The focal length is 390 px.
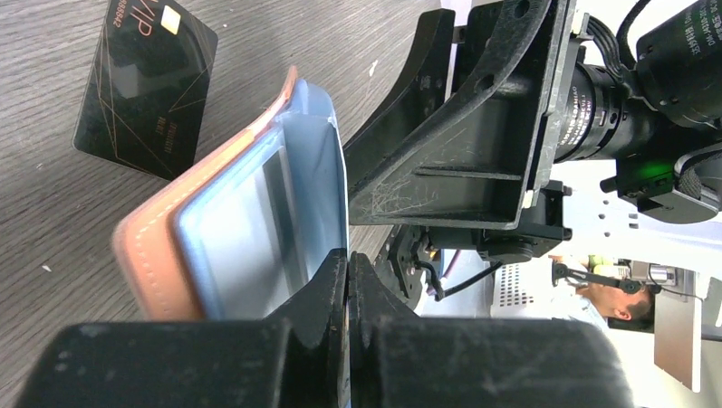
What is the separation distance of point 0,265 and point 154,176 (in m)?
0.065

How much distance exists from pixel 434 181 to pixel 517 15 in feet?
0.250

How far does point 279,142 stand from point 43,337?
11.1 cm

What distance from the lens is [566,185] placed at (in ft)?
1.353

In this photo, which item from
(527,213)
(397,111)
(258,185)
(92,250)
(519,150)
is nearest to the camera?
(258,185)

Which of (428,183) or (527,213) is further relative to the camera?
(527,213)

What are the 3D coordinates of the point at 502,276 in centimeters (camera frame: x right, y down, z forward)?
(30.0, 15.4, 83.3)

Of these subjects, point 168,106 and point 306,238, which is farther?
point 168,106

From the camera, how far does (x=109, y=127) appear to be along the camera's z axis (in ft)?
0.518

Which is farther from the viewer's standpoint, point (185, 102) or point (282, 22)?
point (282, 22)

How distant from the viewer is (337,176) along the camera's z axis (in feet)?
0.486

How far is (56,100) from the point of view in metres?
0.142

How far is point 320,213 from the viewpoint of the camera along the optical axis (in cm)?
15.1

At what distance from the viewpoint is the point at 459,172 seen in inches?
6.85

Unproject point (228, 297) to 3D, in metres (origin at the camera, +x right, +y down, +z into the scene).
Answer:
(-0.039, 0.027, 0.113)

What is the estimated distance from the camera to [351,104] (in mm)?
340

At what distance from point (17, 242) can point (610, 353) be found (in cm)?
17.0

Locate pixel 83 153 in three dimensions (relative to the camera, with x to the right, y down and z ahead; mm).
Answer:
(-108, -20, 149)

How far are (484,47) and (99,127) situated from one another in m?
0.178

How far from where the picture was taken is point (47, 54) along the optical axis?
14.0 cm

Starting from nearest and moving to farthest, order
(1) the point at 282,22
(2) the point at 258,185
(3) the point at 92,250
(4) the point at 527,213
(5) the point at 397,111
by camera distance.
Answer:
(2) the point at 258,185
(3) the point at 92,250
(5) the point at 397,111
(1) the point at 282,22
(4) the point at 527,213

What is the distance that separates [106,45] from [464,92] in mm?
150

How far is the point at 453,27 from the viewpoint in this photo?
0.695 ft
